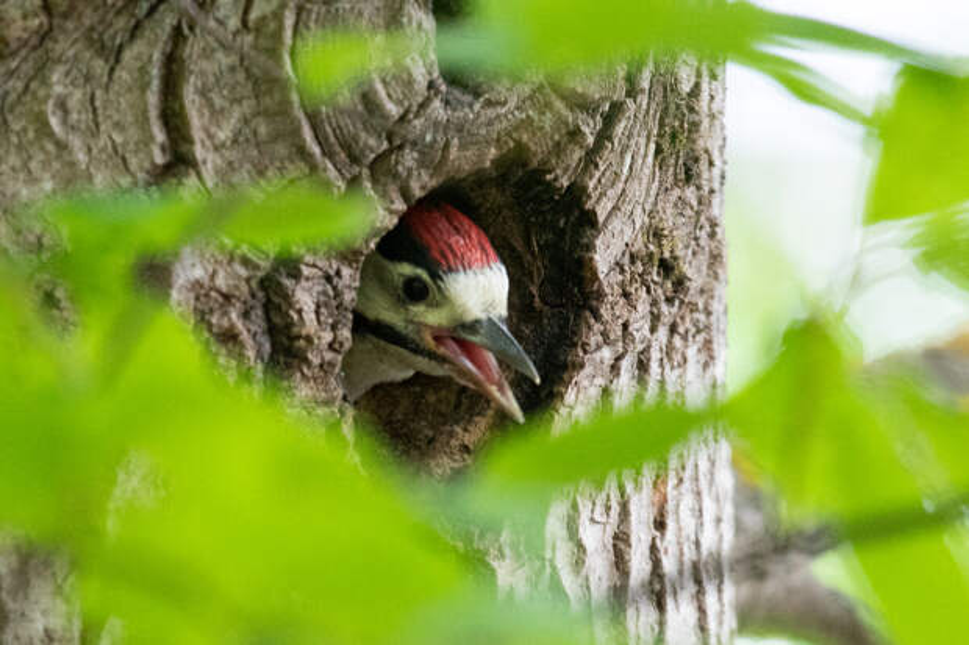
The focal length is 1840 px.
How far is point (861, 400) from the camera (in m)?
0.213
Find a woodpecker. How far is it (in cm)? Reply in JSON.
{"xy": [435, 310], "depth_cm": 42.5}
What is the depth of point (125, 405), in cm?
20.0
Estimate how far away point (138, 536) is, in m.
0.200
